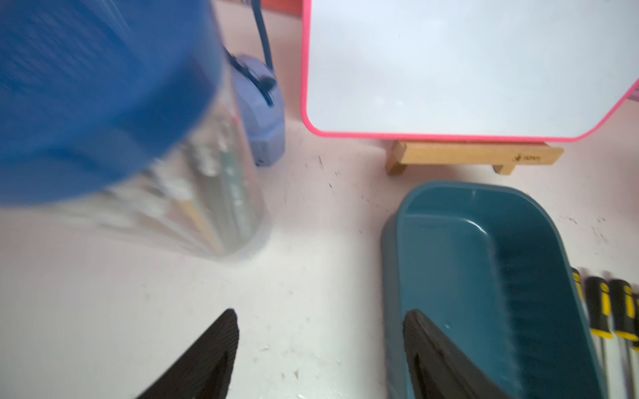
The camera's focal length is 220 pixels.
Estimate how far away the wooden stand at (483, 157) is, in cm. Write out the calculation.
Physical span ≈ 18.8 cm
Opposite edges: (387, 157), (558, 157)
Span in the image = 558 - 387 = 171 px
Depth = focal length · physical span / span in the image = 220 · 18.8 / 171 = 24.2 cm
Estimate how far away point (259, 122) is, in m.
0.186
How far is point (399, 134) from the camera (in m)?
0.225
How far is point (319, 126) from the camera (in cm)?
20.8
